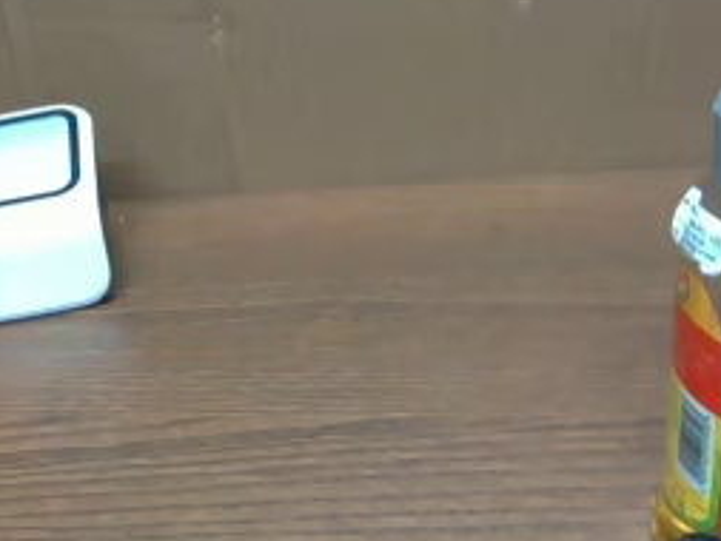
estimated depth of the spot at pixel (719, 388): 282 mm.
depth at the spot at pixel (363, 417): 416 mm.
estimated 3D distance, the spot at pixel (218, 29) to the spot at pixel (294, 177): 114 mm.
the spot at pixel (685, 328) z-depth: 285 mm.
